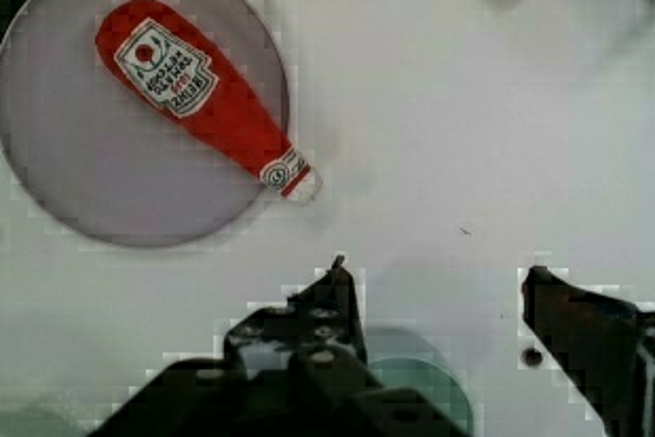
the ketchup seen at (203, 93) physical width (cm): 5.9
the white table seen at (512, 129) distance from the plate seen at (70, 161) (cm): 36.6
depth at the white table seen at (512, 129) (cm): 55.6
